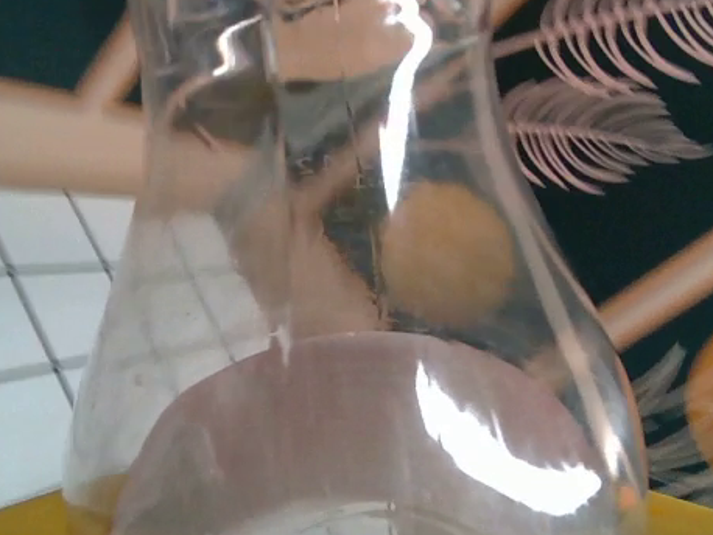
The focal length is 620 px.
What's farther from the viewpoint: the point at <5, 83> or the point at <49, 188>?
the point at <49, 188>
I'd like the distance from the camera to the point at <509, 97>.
approximately 0.670 m
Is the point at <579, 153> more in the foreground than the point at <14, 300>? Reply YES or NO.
NO
